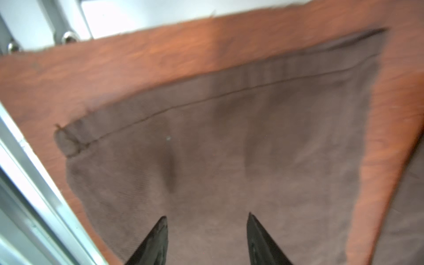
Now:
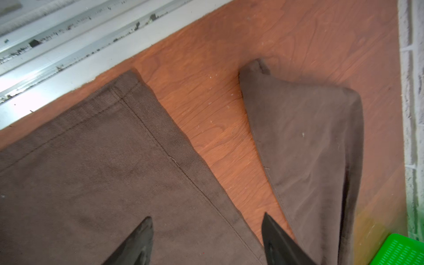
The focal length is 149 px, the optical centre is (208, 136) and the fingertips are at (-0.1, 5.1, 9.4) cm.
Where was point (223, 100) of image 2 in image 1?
[408, 110]
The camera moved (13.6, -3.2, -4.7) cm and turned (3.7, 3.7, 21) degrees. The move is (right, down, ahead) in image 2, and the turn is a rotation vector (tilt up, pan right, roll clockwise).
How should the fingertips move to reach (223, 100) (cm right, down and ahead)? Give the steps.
Match in image 1: (408, 110)
Lens distortion: small
Corrected for the turn = (408, 110) rotated by (-3.7, -3.7, -21) degrees = (361, 60)
Shift in x = 361 - 223 = 138 px
Pixels from centre = 361 - 208 = 153 px
Depth = (focal length * move right - pixels from centre * move ahead) / shift = (149 * 13.6 - 153 * (-4.7)) / 138 = (2026.4 - (-719.1)) / 138 = 2745.5 / 138 = 19.9 cm
Right of the camera ≈ 2.0 cm
Down from the camera ≈ -4.6 cm
Offset = (right, down, depth) - fingertips = (2.0, -4.6, 19.9) - (-0.1, 5.1, 9.4) = (2.1, -9.7, 10.5) cm
Is that point where the fingertips would close? no
